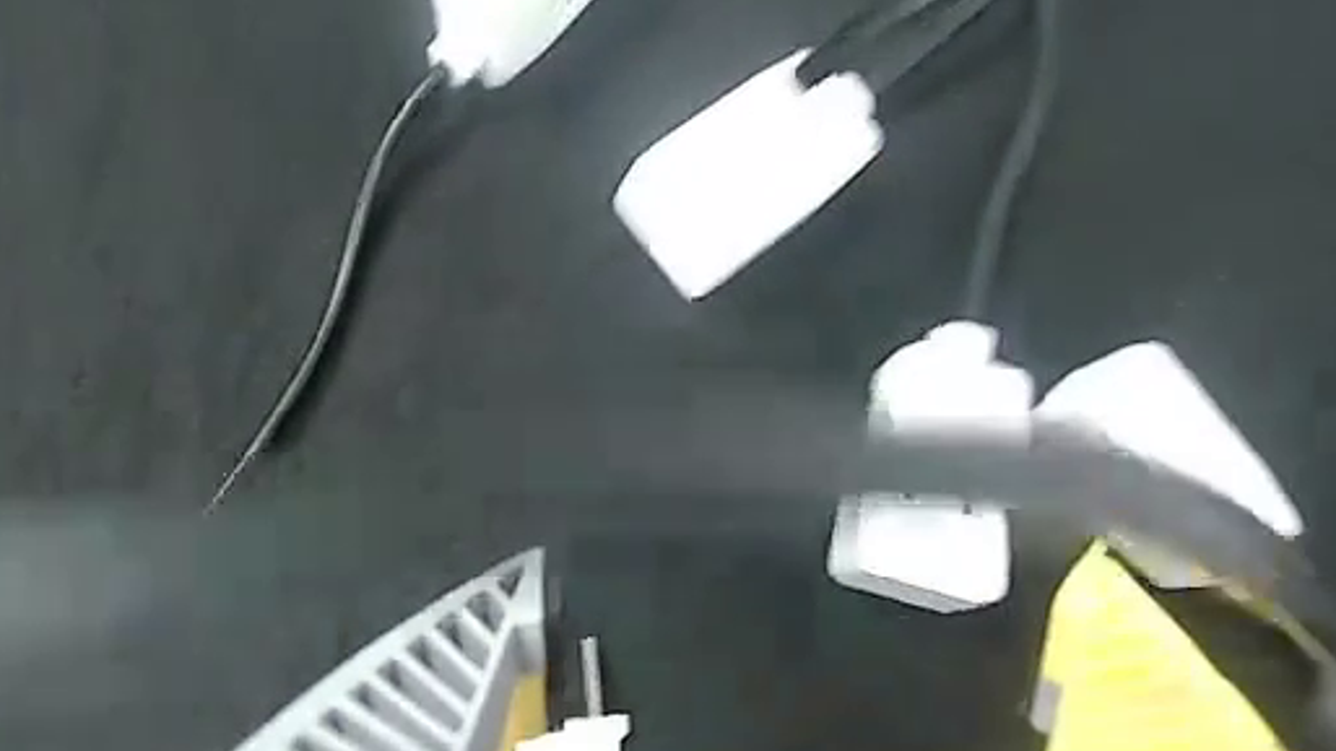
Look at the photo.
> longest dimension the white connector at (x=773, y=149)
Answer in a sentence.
Based on the photo, the length of the white connector at (x=773, y=149) is estimated at 57 millimetres.
